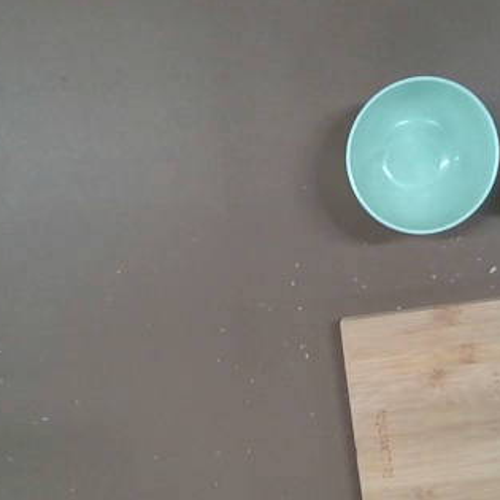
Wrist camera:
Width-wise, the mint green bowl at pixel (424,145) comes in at 0.12 m.
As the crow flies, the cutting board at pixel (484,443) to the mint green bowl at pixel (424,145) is 0.27 m.
